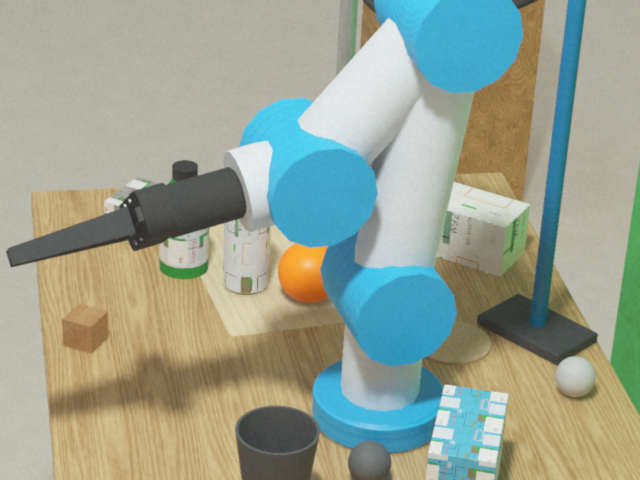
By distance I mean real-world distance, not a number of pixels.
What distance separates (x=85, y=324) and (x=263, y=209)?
34.7 cm

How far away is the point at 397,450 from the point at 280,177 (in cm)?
33.3

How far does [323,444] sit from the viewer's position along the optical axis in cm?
185.3

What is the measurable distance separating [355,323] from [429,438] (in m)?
0.170

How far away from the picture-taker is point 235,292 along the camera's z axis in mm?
2098

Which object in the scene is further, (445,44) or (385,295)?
(385,295)

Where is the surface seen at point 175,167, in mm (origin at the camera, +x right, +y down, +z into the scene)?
(-164, -82, 2080)

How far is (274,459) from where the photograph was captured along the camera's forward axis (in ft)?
5.517

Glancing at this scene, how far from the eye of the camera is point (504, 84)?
3.930 meters

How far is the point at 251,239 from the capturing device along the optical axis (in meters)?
2.061

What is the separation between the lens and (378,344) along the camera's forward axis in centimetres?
178.3

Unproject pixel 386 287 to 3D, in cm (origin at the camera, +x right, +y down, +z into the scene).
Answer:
(6.4, 4.5, 175.3)

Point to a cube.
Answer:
[85, 328]

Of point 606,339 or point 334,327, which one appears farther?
point 606,339

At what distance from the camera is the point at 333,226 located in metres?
1.723

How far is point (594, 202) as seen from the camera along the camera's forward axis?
4.133 m

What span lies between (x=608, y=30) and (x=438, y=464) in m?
3.462

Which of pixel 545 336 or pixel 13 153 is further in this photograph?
pixel 13 153
